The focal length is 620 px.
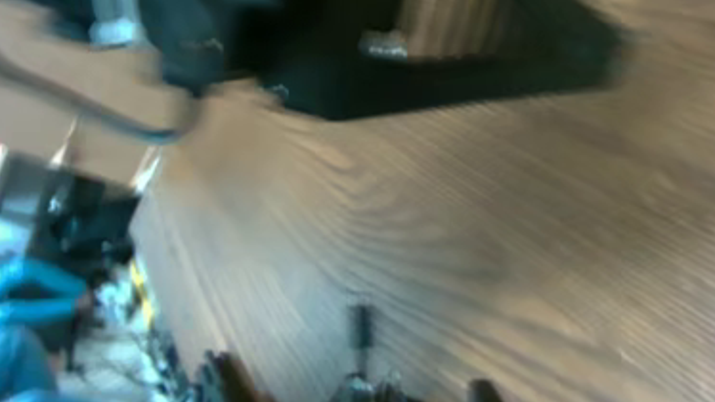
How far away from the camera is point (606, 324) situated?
0.276 metres

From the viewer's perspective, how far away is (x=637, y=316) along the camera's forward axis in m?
0.265

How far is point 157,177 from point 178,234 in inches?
6.35

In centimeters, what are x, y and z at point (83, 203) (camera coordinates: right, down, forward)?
(-151.4, 1.2, 366.5)

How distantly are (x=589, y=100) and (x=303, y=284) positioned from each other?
27.1 centimetres

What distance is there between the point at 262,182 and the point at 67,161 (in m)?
0.372

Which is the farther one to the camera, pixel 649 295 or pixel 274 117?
pixel 274 117

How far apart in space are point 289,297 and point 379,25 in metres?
0.386

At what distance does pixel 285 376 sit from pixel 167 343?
0.240 meters

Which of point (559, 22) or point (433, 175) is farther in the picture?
point (433, 175)

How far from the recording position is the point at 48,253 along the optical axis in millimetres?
3711

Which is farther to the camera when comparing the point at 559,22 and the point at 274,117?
the point at 274,117

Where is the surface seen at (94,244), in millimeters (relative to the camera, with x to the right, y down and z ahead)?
(-1408, 230, 3560)

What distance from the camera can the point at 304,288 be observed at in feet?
1.616

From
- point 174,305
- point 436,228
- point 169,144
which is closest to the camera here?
point 436,228

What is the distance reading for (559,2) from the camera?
0.489 feet

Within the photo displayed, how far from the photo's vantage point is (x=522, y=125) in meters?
0.353

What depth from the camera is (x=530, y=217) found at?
329 millimetres

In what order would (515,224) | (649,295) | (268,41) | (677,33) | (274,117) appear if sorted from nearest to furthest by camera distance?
(268,41) < (649,295) < (677,33) < (515,224) < (274,117)

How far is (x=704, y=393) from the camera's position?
0.764ft

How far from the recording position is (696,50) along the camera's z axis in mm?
275

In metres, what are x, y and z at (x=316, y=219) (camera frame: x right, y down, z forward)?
(-0.031, 0.014, 0.509)

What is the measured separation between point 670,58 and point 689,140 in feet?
0.154
